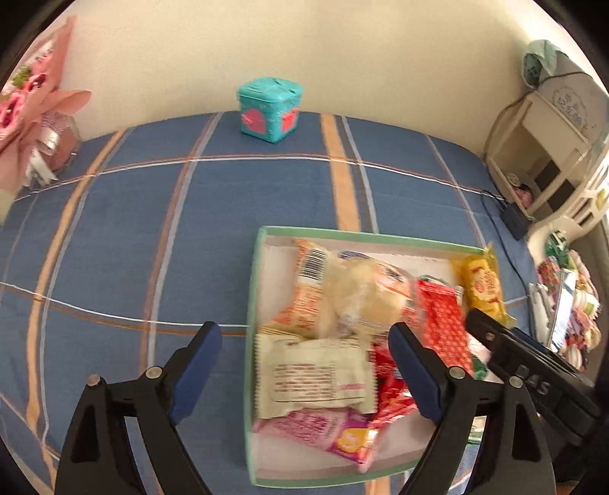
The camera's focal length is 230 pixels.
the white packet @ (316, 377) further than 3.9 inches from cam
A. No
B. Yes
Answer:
B. Yes
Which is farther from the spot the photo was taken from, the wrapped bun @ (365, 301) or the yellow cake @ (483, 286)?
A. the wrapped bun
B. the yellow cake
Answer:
B. the yellow cake
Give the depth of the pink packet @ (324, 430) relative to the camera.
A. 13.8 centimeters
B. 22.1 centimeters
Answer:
A. 13.8 centimeters
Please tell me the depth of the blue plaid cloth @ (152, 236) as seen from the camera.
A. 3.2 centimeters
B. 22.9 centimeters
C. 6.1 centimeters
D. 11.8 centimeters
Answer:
B. 22.9 centimeters
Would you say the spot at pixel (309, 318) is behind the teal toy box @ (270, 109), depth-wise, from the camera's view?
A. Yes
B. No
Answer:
B. No
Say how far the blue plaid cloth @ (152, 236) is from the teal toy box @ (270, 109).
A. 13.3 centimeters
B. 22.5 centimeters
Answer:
B. 22.5 centimeters
